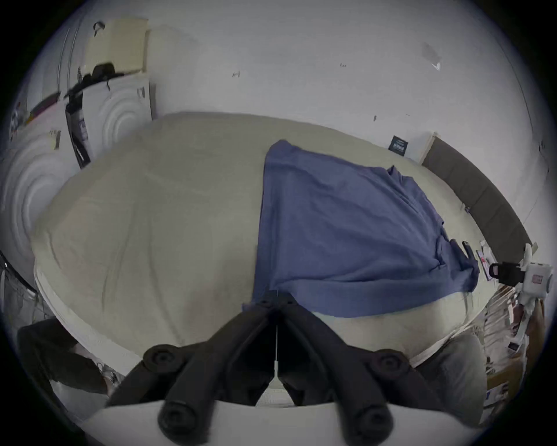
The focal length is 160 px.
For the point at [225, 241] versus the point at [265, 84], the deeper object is the point at [265, 84].
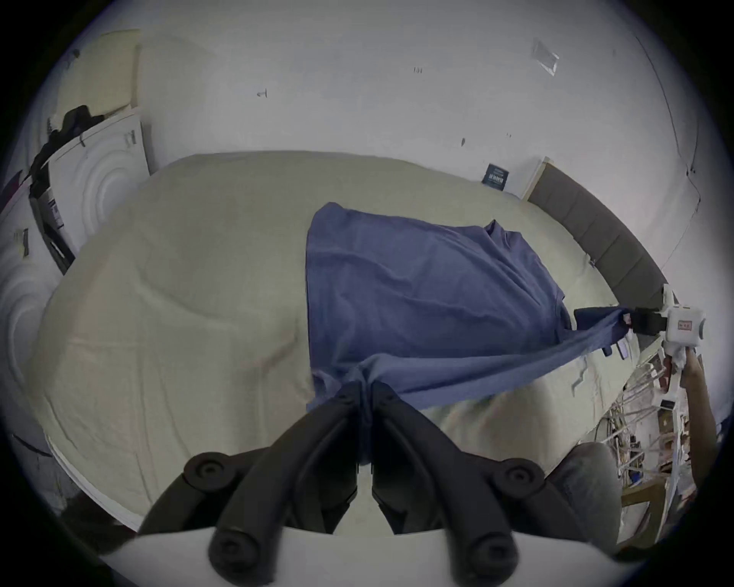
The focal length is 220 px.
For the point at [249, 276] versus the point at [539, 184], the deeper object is the point at [539, 184].
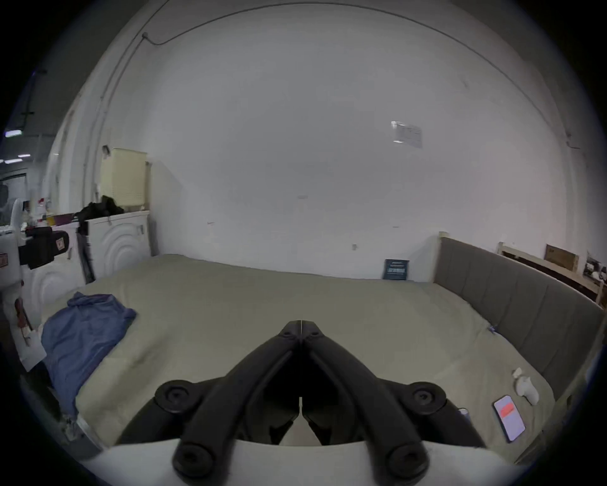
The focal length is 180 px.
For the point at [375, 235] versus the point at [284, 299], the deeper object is the point at [375, 235].
